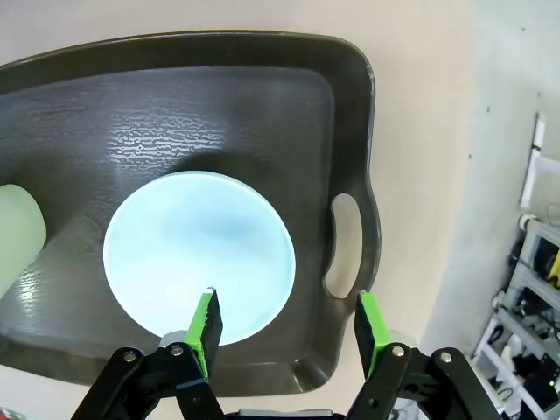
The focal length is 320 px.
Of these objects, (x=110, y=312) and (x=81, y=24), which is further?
(x=110, y=312)

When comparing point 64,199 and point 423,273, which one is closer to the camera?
point 64,199

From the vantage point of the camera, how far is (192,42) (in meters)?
0.163

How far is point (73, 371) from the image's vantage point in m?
0.243

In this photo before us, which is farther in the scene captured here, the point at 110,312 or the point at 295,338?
the point at 295,338

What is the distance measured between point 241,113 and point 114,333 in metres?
0.219

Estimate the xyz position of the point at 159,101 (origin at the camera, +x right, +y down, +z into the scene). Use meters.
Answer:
(-0.079, -0.075, 0.189)

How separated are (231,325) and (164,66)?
6.79 inches

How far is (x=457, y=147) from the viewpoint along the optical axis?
0.232 metres

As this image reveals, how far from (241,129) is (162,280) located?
10.9 centimetres

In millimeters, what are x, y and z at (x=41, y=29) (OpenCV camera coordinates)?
(-177, -138, 156)

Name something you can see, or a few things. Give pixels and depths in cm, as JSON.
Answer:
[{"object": "dark tray", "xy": [263, 96], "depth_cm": 19.8}, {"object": "light blue bowl", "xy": [197, 254], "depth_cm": 18.2}]

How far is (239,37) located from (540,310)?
1.952 metres

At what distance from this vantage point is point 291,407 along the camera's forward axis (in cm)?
31.4

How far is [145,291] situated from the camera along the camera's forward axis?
180 millimetres

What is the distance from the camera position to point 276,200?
22.5cm

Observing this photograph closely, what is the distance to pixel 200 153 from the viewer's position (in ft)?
0.675

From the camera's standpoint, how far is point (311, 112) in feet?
0.679
